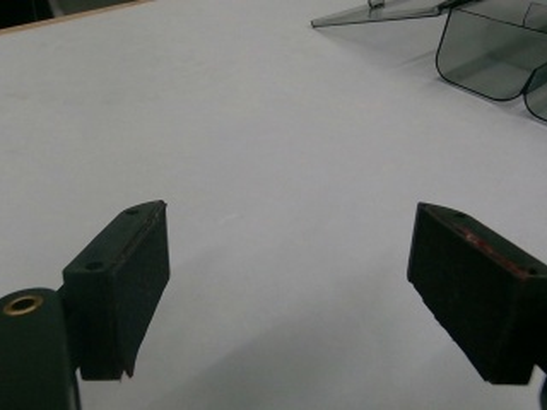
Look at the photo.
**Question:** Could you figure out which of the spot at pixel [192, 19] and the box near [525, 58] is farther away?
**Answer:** The spot at pixel [192, 19]

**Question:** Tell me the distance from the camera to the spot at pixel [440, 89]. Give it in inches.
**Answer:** 10.1 in

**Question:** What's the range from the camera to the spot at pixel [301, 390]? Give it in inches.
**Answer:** 4.5 in

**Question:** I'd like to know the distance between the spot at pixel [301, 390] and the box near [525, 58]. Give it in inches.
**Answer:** 8.7 in

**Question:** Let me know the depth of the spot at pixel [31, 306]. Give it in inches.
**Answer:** 2.5 in

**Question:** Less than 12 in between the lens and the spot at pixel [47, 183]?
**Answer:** Yes

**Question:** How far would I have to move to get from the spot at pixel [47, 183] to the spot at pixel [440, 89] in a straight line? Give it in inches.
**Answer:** 9.8 in

